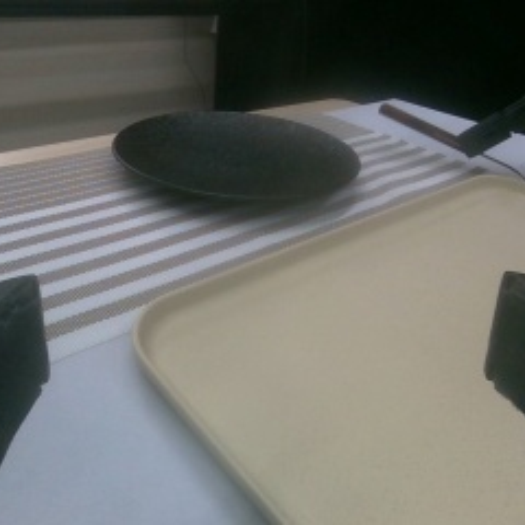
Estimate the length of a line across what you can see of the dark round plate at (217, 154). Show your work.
Physical size: about 20.2 cm
Edges: (114, 155), (355, 155)
Size in pixels = 355 - 114 = 241 px
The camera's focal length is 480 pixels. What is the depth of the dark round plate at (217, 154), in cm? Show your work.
Distance = focal length * physical size / size in pixels = 480 * 20.2 / 241 = 40.2 cm
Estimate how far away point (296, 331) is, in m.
0.238
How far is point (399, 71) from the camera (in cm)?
114.9
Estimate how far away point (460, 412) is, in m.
0.200
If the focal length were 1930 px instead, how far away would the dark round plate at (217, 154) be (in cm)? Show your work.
Distance = focal length * physical size / size in pixels = 1930 * 20.2 / 241 = 161.8 cm
